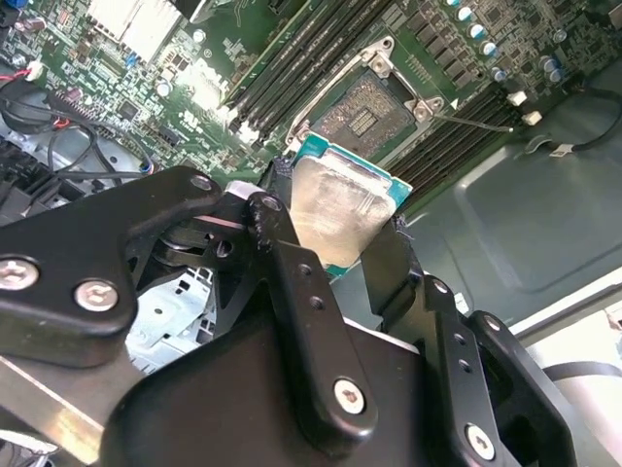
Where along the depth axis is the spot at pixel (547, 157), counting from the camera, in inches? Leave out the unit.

10.2

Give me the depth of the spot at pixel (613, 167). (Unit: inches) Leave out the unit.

8.5

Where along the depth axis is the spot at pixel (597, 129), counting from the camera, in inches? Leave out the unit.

9.4

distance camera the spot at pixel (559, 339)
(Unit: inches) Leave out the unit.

13.5

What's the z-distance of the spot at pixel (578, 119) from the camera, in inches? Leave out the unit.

10.0

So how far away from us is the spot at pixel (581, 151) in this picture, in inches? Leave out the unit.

9.5

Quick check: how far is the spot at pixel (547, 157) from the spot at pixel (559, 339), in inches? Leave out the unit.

7.1

